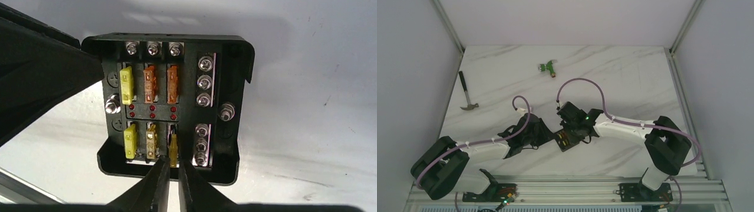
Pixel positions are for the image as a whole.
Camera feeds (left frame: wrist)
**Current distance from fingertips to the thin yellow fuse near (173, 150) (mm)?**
about 9 millimetres

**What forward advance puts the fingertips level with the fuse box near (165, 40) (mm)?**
about 31 millimetres

